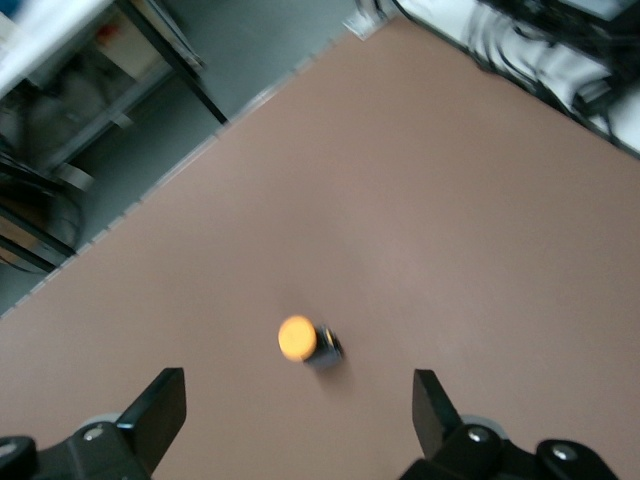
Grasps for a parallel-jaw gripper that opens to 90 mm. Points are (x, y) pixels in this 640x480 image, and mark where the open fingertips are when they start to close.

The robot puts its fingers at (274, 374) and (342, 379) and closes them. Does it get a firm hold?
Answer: No

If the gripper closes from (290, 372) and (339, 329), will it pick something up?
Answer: Yes

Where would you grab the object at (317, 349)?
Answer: [[298, 371], [321, 316]]

